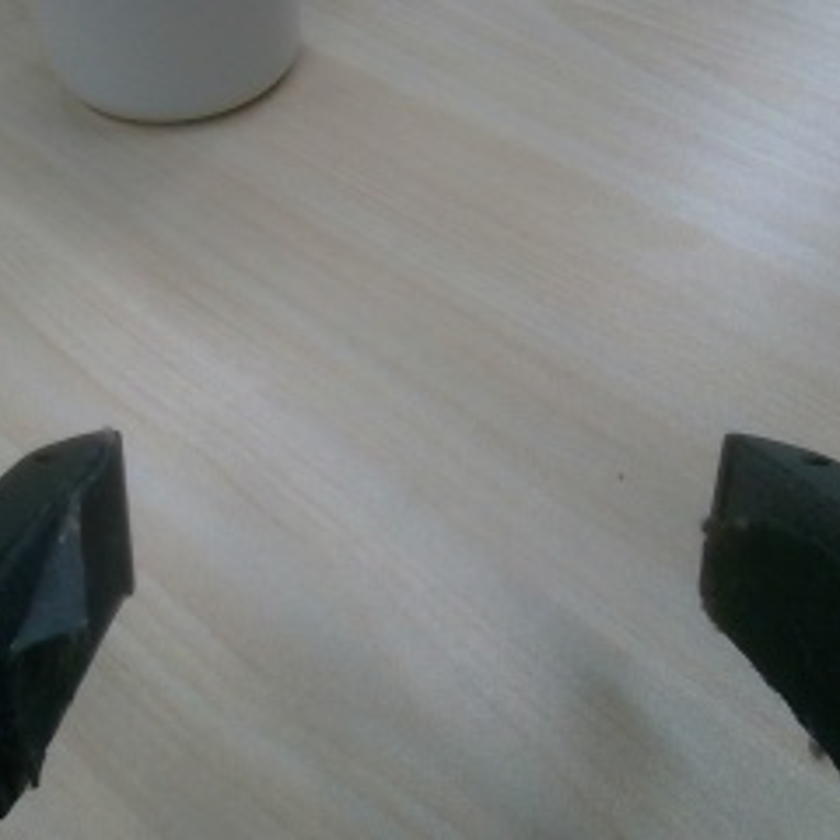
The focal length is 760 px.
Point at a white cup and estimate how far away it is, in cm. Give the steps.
Location: (159, 61)
Edges: (54, 61), (292, 61)
Apparent size = 292 − 54 = 238 px
Actual size ≈ 6.2 cm
Distance from the camera = focal length × actual size / apparent size = 760 × 6.2 / 238 = 19.8 cm
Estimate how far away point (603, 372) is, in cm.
15.3
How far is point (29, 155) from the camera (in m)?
0.194
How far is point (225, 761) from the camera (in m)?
0.116
